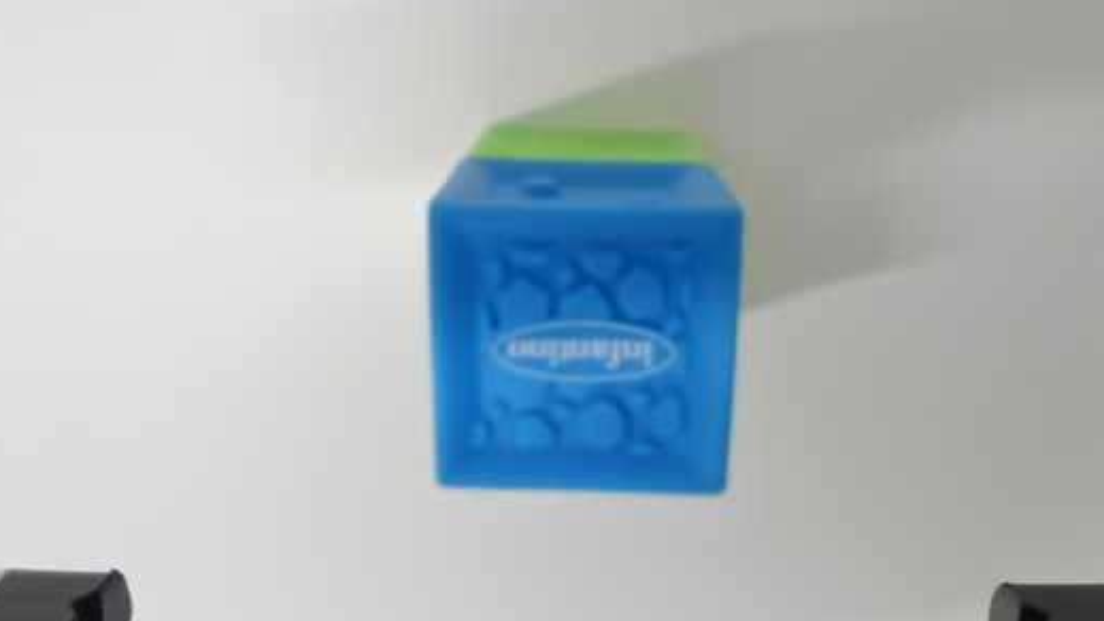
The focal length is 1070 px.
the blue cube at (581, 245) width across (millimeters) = 52
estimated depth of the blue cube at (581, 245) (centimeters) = 18
